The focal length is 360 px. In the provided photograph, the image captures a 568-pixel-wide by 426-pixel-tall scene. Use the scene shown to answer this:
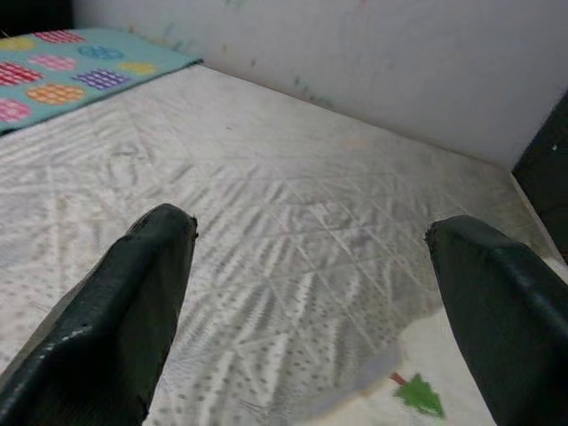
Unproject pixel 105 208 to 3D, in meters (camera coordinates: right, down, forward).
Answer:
(-0.303, -0.001, 0.611)

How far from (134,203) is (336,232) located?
37.7 centimetres

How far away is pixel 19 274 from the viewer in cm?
47.3

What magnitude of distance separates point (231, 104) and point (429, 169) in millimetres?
618

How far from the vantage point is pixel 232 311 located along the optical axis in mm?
507

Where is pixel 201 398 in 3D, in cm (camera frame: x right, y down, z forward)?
(-9.4, 21.1, 40.3)

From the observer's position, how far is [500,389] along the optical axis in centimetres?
7.1

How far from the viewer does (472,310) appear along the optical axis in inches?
3.18

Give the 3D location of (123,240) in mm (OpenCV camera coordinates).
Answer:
(-32, 6, 72)

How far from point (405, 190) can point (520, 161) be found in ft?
1.74

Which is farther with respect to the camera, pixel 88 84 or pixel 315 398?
pixel 88 84

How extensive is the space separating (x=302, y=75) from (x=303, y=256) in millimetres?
841

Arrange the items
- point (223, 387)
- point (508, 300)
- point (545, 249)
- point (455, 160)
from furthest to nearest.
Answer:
1. point (455, 160)
2. point (545, 249)
3. point (223, 387)
4. point (508, 300)

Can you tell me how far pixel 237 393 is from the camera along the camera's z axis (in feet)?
1.37

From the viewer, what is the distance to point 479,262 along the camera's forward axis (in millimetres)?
77

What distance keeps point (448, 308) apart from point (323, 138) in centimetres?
99.7

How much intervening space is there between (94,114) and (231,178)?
1.245 ft

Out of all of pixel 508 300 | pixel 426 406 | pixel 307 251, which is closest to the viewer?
pixel 508 300

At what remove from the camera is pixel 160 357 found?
0.247 ft

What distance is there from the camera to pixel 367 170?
96.0cm

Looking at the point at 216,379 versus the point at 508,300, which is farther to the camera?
the point at 216,379

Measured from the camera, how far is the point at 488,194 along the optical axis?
1020 mm

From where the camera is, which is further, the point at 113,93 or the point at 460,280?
the point at 113,93
